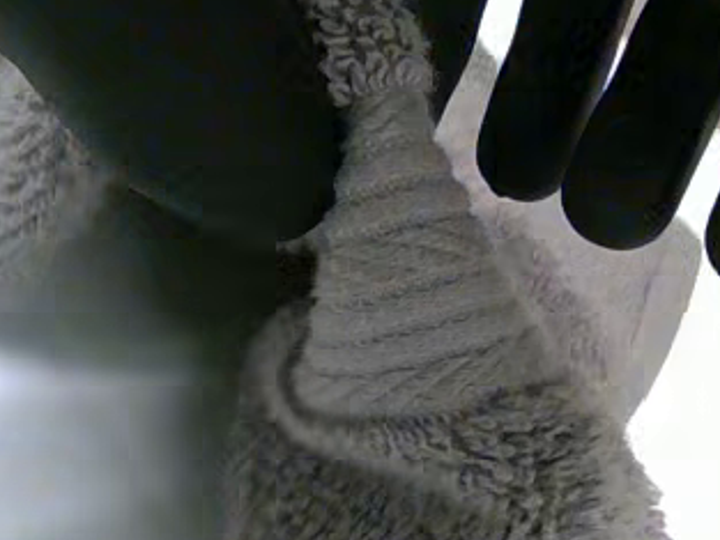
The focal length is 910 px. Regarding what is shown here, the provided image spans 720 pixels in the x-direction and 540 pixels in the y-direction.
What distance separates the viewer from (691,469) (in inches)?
10.10

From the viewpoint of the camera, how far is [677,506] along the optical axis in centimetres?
23.9

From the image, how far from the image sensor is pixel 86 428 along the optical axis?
0.520 ft

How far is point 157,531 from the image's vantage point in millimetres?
155

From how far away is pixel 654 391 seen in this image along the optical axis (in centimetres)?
27.8

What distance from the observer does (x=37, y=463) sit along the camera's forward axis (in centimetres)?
15.3

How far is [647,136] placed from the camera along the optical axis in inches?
4.89
